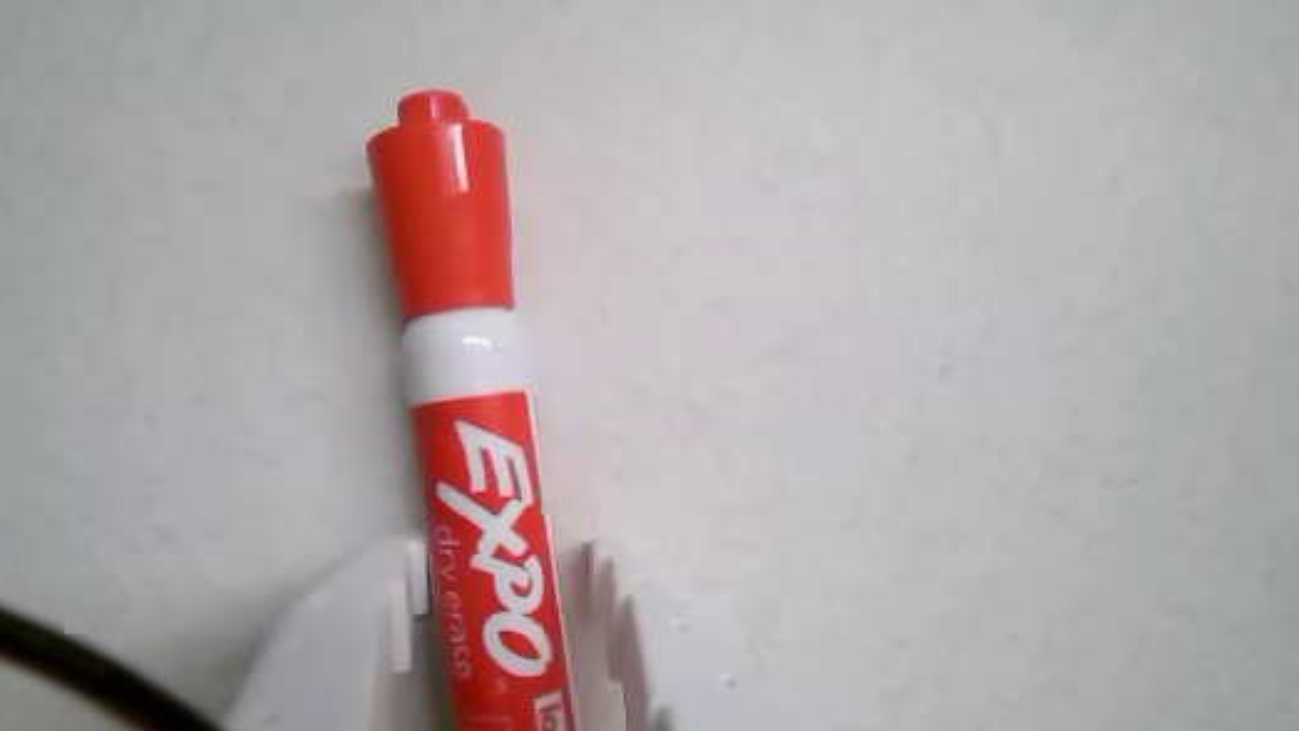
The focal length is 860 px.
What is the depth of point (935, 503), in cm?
13.1
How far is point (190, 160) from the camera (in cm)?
12.9
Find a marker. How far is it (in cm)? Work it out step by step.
Location: (438, 167)
Edge pixels: (427, 500), (540, 486)
Size in pixels = √((540 − 427)² + (500 − 486)²) = 114 px
Real size ≈ 1.6 cm
Depth = focal length × real size ÷ size in pixels = 860 × 1.6 ÷ 114 = 12.1 cm
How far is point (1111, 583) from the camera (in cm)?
13.1
